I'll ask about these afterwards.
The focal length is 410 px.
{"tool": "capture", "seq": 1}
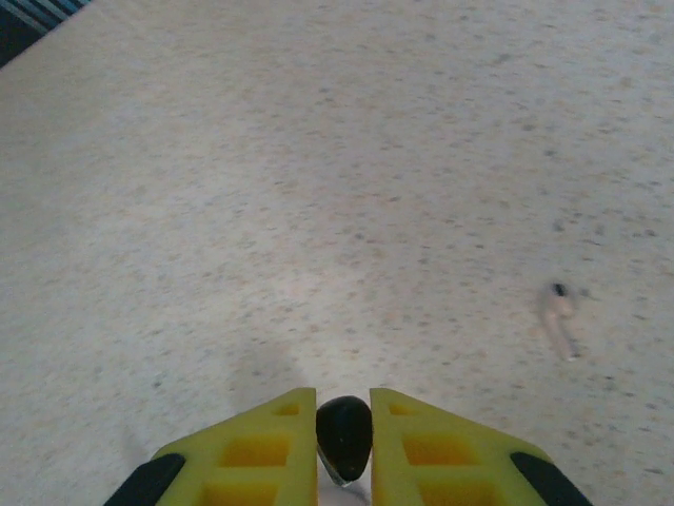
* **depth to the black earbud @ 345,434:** 8.9 centimeters.
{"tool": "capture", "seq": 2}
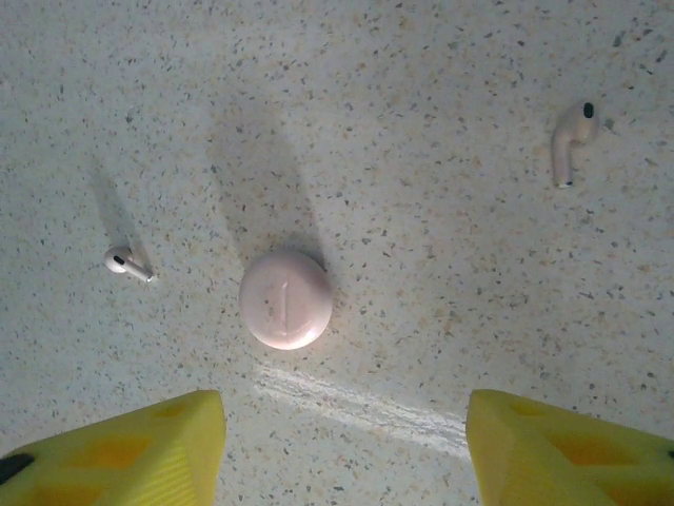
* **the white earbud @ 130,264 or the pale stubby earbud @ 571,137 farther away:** The white earbud.
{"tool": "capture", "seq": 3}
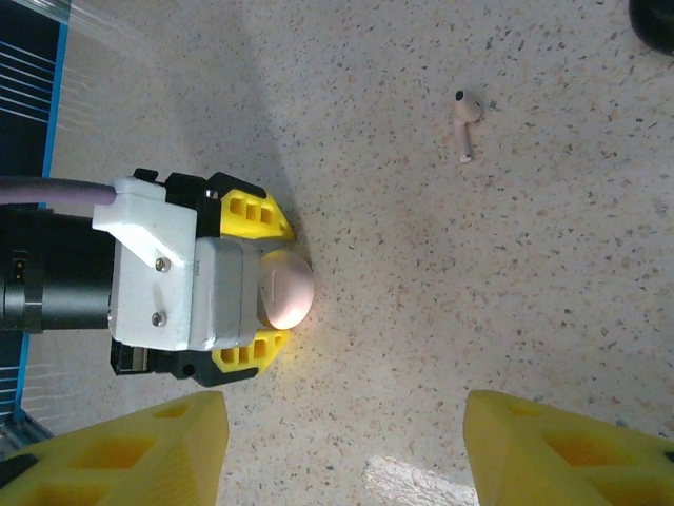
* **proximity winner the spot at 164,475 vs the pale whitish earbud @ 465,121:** The spot at 164,475.
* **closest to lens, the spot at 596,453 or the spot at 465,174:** The spot at 596,453.
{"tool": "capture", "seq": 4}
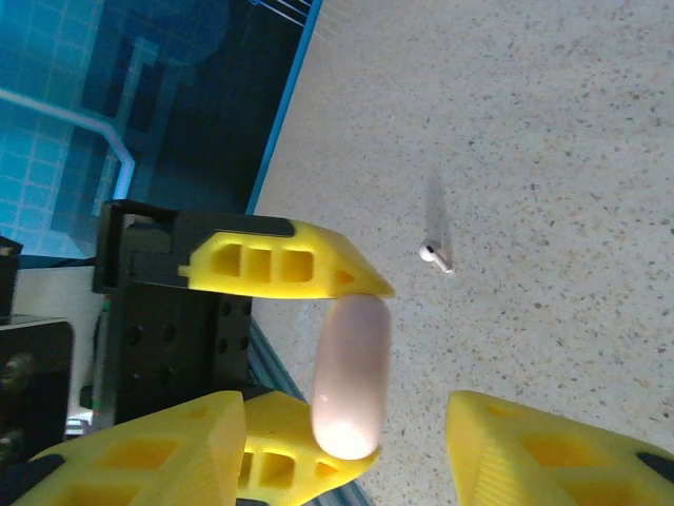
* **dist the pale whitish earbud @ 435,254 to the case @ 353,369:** 20.2 centimeters.
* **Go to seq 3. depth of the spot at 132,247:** 15.2 centimeters.
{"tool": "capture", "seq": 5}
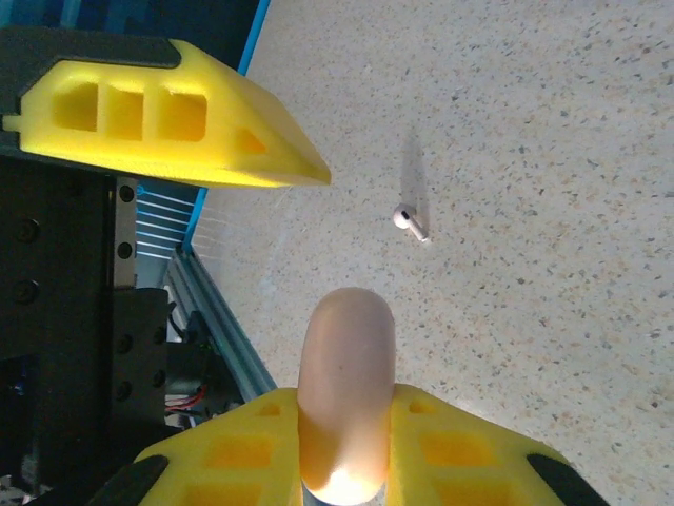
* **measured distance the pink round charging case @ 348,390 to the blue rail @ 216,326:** 48.6 centimeters.
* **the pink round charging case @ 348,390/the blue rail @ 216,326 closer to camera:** The pink round charging case.
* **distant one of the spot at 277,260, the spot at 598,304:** The spot at 277,260.
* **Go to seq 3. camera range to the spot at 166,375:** 35.8 centimeters.
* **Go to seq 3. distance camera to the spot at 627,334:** 15.1 centimeters.
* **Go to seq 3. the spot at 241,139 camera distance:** 32.4 centimeters.
